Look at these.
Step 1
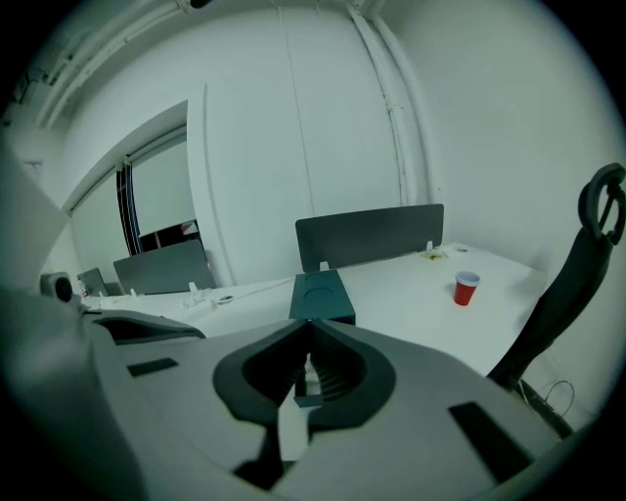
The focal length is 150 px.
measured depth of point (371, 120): 0.618 m
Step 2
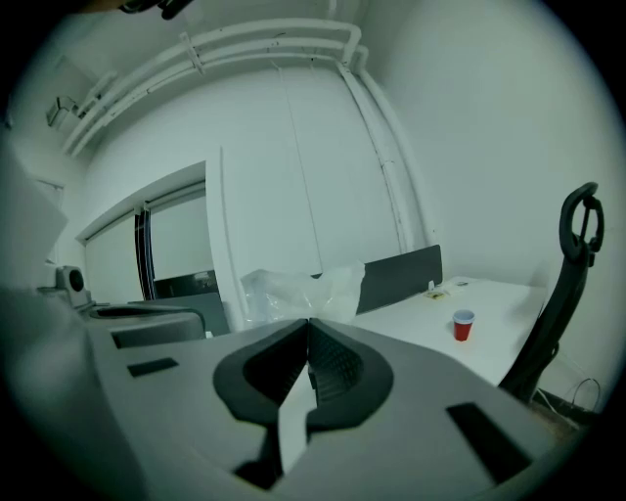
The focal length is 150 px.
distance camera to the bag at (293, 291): 0.133 m
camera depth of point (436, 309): 0.536 m
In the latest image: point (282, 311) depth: 0.129 m
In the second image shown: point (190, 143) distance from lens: 0.718 m
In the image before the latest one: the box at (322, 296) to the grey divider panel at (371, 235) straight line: 0.398 m
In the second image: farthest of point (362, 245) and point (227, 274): point (362, 245)
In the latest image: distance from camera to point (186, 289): 0.833 m
